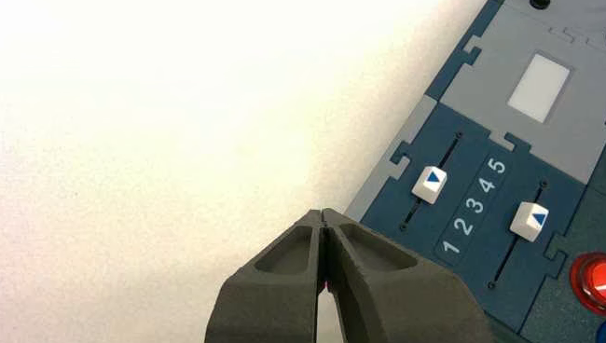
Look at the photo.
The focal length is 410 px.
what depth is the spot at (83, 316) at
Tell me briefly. The depth is 0.242 m.
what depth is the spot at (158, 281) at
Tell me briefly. The depth is 0.249 m.
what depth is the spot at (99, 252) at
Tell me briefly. The depth is 0.254 m.
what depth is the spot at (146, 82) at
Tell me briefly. The depth is 0.296 m.
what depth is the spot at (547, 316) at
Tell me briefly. The depth is 0.221 m.
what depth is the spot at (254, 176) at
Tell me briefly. The depth is 0.272 m.
